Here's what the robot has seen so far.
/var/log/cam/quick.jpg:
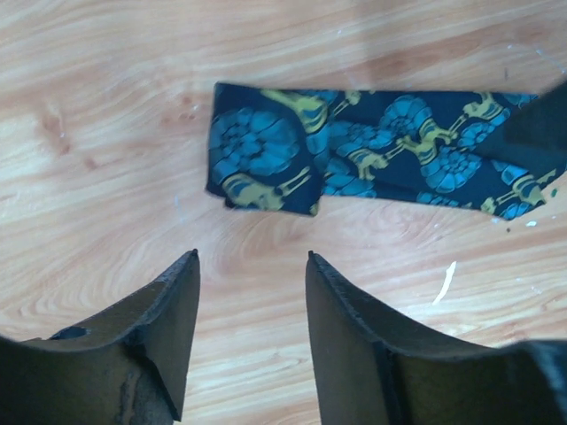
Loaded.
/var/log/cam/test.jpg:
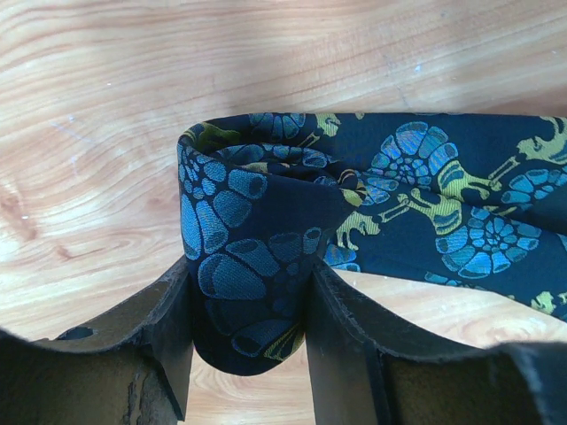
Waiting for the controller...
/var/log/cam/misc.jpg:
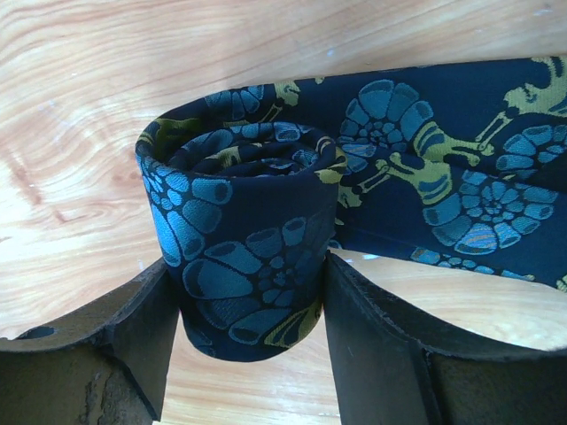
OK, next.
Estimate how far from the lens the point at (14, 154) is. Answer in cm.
Roughly 22.0 centimetres
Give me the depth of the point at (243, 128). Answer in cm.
Roughly 13.9 centimetres
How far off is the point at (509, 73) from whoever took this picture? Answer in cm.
Roughly 12.4 centimetres
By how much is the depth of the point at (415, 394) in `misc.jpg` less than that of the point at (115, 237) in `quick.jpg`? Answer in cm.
19.3 centimetres
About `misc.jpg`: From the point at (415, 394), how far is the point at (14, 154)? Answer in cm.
Roughly 25.0 centimetres
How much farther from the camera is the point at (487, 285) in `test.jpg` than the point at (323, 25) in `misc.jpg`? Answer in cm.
2.6 centimetres
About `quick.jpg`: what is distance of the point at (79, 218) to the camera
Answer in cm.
Roughly 25.6 centimetres
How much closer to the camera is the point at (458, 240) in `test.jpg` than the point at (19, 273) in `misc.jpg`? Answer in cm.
10.5 centimetres
